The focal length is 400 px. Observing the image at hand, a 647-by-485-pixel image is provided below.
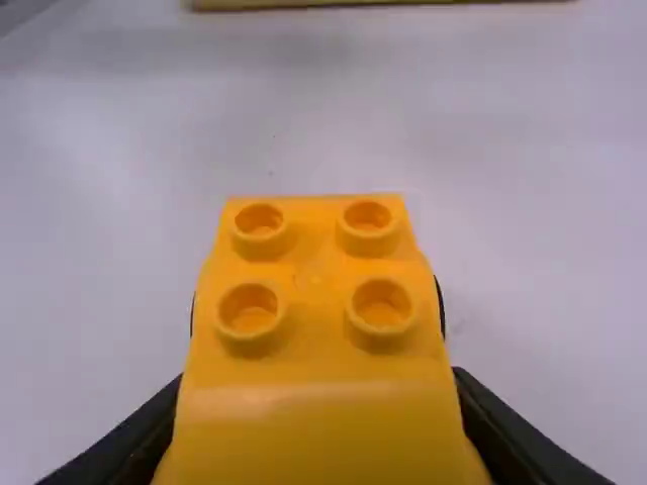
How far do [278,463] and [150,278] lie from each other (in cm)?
10.5

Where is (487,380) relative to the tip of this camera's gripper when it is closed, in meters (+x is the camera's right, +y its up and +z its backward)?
(0.045, -0.003, -0.016)

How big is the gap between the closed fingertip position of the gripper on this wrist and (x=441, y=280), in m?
0.062

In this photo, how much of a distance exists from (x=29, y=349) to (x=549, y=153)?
0.224 metres

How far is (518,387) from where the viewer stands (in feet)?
0.358

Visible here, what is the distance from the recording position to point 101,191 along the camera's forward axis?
17.7 cm

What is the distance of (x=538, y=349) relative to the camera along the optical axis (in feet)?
0.385

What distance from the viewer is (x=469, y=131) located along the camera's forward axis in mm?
204

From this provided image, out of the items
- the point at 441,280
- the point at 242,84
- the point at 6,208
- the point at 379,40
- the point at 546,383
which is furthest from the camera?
the point at 379,40

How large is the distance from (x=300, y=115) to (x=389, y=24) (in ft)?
0.533

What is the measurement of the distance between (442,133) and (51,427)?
19.7cm

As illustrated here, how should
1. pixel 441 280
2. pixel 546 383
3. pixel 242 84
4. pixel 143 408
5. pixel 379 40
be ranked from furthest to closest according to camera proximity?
1. pixel 379 40
2. pixel 242 84
3. pixel 441 280
4. pixel 546 383
5. pixel 143 408

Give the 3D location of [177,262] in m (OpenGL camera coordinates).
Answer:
(-0.054, -0.005, -0.146)

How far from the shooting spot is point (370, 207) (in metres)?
0.078

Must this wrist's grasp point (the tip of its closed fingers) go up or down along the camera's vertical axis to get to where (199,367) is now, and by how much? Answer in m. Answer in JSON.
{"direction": "up", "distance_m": 0.016}

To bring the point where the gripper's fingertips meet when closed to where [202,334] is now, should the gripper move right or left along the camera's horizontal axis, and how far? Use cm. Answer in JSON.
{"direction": "left", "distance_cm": 2.0}

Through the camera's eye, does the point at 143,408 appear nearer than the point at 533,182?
Yes

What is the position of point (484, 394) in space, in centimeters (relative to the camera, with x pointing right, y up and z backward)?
(2.8, -2.6, -6.9)

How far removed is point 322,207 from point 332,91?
18.1cm

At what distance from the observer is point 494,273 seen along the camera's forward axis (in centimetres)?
13.8

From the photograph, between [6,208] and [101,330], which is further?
[6,208]

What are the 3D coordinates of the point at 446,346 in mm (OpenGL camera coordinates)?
(36, -30, -119)

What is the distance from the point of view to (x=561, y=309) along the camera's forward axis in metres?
0.127

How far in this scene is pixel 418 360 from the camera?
0.061 m

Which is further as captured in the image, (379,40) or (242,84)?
(379,40)

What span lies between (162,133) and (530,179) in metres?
0.183

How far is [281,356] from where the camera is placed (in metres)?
0.061
